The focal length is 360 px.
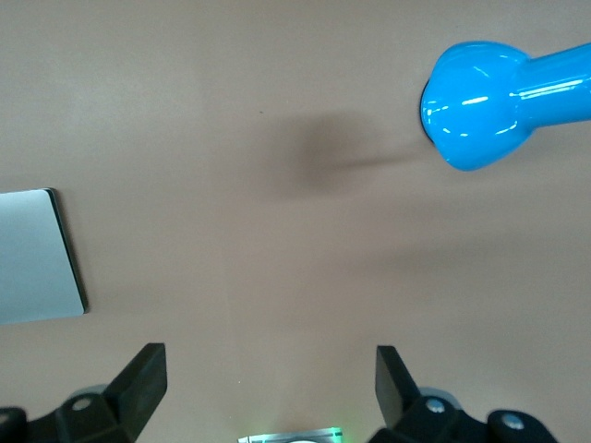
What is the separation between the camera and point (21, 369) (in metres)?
0.611

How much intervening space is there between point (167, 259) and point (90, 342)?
0.205m

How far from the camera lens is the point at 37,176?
537 mm

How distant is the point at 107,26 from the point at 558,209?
2.470ft

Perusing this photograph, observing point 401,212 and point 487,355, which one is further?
point 487,355

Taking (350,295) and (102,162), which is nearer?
(102,162)

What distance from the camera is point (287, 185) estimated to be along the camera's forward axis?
0.560 metres

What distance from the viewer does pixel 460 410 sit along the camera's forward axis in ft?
0.334

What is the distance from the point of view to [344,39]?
515 millimetres

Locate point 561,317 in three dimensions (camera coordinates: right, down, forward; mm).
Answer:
(478, 171, 640)

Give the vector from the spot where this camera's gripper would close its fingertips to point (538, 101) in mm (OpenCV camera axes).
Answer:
(195, -153, 107)

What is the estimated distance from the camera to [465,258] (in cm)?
60.5

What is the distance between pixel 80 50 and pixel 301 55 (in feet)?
1.027

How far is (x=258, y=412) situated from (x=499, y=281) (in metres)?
0.492

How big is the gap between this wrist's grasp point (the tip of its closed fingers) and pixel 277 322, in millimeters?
465

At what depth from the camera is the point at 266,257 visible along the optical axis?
0.586 meters

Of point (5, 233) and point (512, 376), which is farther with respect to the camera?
point (512, 376)

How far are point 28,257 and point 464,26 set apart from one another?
753 mm

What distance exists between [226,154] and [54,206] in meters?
0.275

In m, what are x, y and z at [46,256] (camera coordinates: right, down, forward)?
(-0.396, 0.052, 0.558)

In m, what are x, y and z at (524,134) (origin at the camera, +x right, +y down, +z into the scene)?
(0.191, -0.075, 0.299)

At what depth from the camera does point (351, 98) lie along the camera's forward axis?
53.4 cm

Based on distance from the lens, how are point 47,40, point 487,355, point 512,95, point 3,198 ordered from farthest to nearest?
point 487,355 → point 3,198 → point 47,40 → point 512,95

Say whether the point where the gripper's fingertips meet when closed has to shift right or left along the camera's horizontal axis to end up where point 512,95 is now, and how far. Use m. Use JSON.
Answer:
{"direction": "right", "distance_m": 0.182}

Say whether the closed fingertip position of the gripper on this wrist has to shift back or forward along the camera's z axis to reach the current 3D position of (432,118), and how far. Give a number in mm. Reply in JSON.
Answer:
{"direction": "forward", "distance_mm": 166}

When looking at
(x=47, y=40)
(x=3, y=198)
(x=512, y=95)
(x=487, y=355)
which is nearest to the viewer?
(x=512, y=95)

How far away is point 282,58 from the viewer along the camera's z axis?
51.6 centimetres
